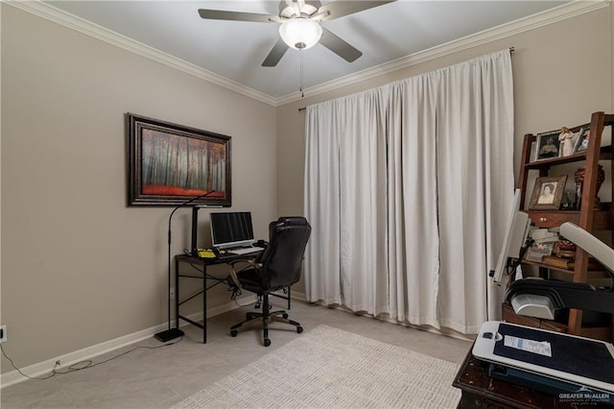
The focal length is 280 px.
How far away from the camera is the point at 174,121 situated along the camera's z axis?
2.92 m

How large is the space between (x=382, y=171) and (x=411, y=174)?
0.33m

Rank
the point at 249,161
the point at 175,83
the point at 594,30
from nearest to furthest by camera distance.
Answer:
the point at 594,30 → the point at 175,83 → the point at 249,161

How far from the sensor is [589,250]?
0.71 metres

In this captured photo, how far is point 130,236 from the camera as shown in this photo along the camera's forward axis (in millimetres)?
2604

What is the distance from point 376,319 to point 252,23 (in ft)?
10.1

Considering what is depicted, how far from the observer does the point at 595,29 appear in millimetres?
2090

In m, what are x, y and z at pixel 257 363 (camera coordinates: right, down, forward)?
(-0.39, 1.24, 2.22)

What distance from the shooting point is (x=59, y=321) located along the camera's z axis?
86.2 inches

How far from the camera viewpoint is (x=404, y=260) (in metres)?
2.94

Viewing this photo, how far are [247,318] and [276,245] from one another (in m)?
1.03

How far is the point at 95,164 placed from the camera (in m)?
2.39

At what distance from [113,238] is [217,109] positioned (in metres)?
1.76

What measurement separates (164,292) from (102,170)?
4.20ft

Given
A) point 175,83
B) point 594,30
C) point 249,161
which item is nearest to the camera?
point 594,30

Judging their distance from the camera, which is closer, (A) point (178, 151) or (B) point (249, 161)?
(A) point (178, 151)

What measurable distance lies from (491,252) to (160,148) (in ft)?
10.4

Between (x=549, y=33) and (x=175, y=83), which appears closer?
(x=549, y=33)

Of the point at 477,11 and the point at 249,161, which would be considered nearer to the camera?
the point at 477,11

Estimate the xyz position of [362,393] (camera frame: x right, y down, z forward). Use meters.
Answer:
(0.36, 1.24, 1.87)

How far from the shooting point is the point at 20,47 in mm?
2043

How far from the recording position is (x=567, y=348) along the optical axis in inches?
32.1

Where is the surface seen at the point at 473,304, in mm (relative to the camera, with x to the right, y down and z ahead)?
(1472, 886, 2514)
